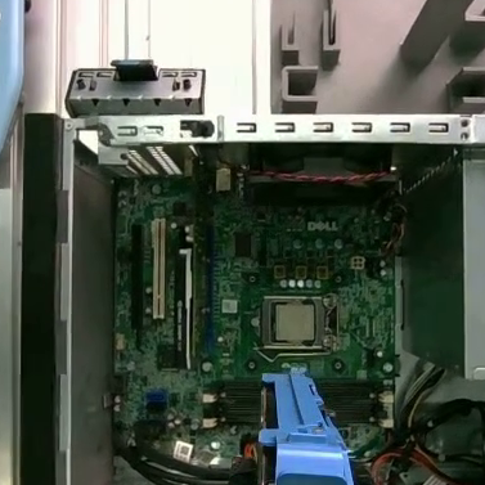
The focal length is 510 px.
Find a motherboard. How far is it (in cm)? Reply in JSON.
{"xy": [241, 287], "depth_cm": 44.3}
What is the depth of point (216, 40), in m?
0.46
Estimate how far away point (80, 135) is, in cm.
32.9
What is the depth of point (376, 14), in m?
0.46
